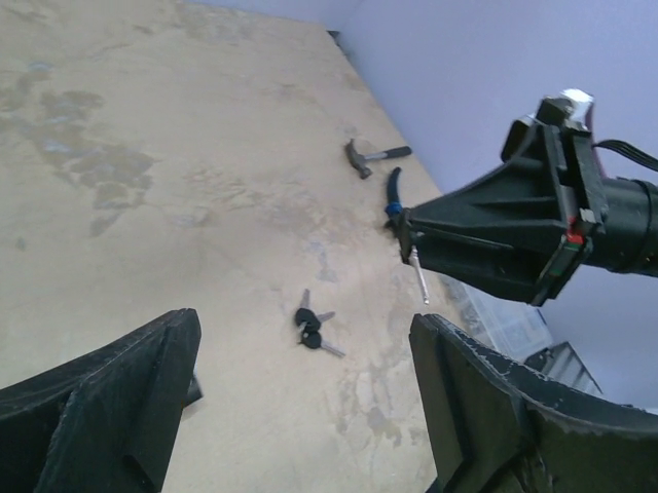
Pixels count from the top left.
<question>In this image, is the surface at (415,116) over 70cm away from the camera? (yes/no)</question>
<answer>yes</answer>
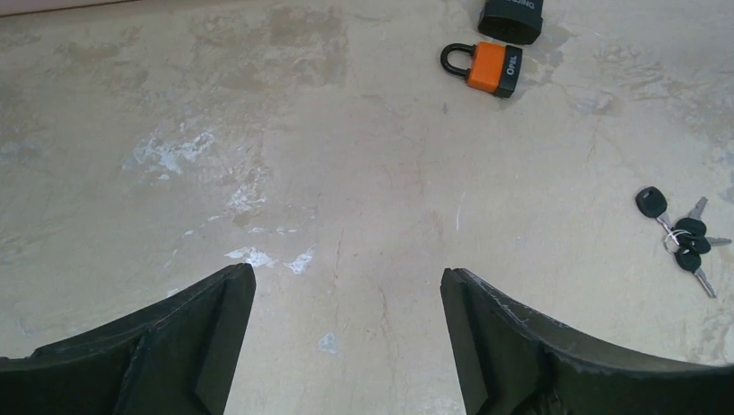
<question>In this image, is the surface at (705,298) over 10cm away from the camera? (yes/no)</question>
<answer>yes</answer>
